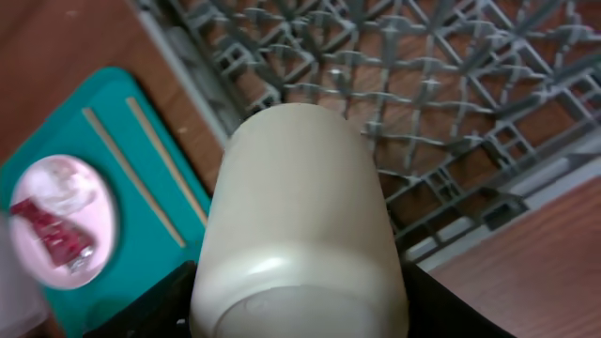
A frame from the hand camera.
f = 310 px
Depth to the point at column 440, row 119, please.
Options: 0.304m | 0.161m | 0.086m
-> 0.304m
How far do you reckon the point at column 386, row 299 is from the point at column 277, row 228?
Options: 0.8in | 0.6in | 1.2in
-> 1.2in
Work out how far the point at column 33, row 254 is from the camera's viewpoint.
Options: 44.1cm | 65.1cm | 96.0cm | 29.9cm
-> 44.1cm
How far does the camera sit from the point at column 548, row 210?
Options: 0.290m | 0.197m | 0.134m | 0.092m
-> 0.290m
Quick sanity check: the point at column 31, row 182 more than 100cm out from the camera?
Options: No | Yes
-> No
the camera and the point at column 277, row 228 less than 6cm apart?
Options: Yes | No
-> No
